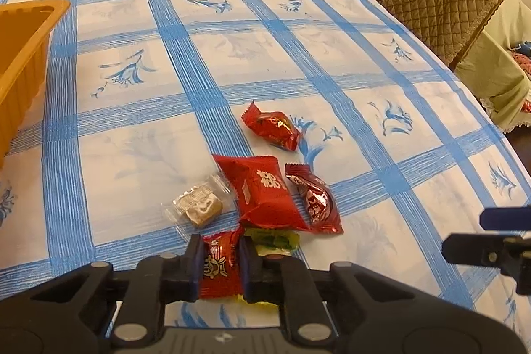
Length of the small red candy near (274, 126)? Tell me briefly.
The overall length of the small red candy near (274, 126) works out to 1.7 inches.

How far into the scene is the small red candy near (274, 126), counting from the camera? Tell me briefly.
Looking through the camera, the small red candy near (274, 126) is about 8.5 inches away.

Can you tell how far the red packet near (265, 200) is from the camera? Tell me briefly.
From where the picture was taken, the red packet near (265, 200) is about 6.5 inches away.

